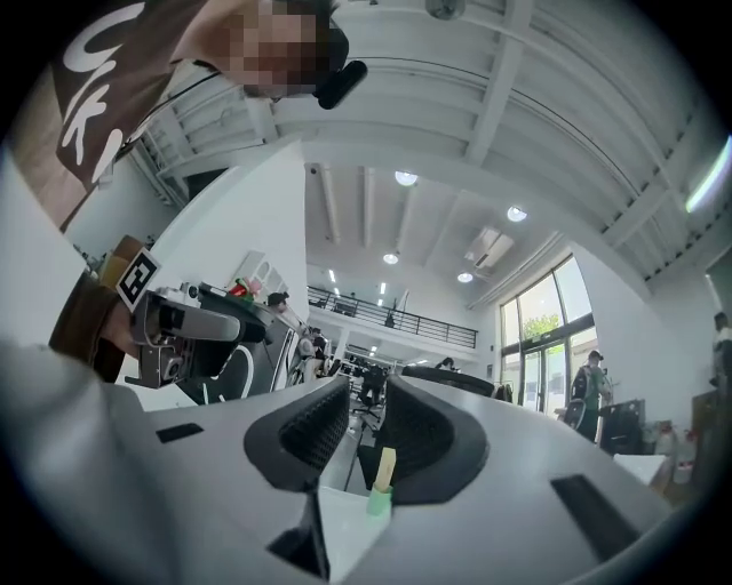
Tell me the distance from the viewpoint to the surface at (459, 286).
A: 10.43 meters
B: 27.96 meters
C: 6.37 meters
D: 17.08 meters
C

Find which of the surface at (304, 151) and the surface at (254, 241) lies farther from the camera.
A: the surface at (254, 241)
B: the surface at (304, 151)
A

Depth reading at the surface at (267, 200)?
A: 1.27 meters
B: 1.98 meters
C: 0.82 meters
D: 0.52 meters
B

